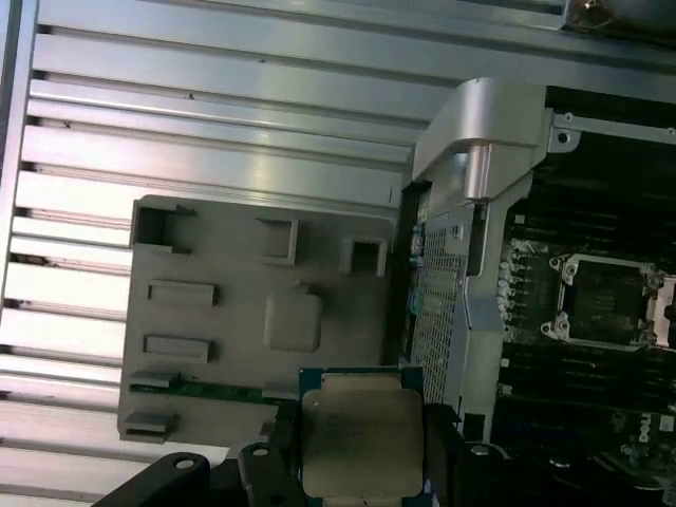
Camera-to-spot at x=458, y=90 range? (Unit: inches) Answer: 8.2 inches.
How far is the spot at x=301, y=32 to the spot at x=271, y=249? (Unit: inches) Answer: 7.5 inches.
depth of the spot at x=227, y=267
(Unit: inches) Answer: 13.9 inches.
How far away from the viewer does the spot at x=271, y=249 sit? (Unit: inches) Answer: 13.9 inches.
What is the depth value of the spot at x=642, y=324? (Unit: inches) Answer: 13.7 inches.
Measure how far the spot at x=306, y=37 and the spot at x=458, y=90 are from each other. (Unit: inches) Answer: 8.1 inches.
